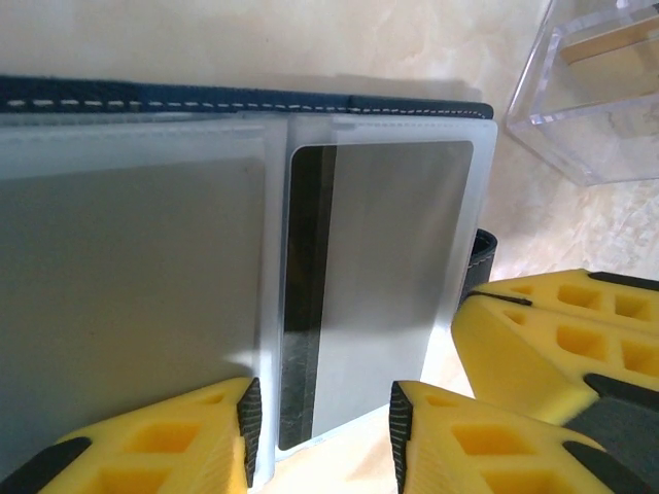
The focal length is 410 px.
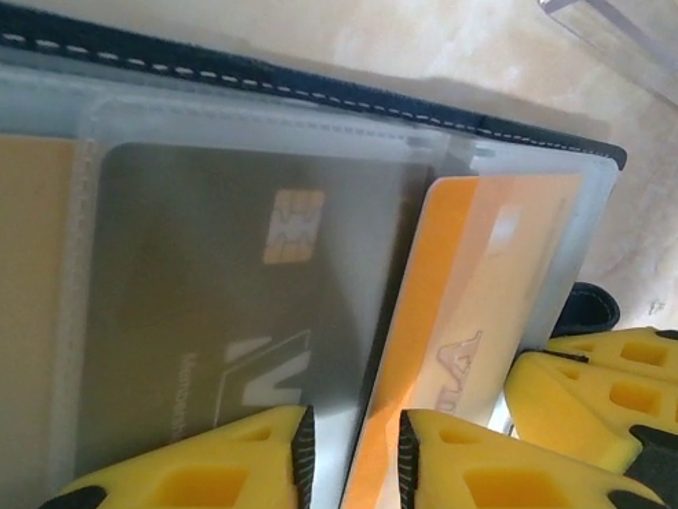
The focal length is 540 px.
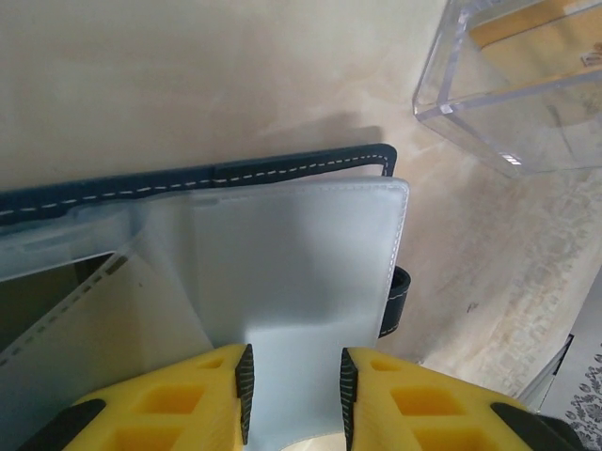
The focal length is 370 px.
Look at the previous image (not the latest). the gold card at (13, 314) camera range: 6.1 centimeters.
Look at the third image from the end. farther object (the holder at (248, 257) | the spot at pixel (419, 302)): The spot at pixel (419, 302).
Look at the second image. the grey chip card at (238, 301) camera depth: 7.7 centimeters.
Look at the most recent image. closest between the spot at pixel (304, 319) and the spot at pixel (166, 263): The spot at pixel (166, 263).
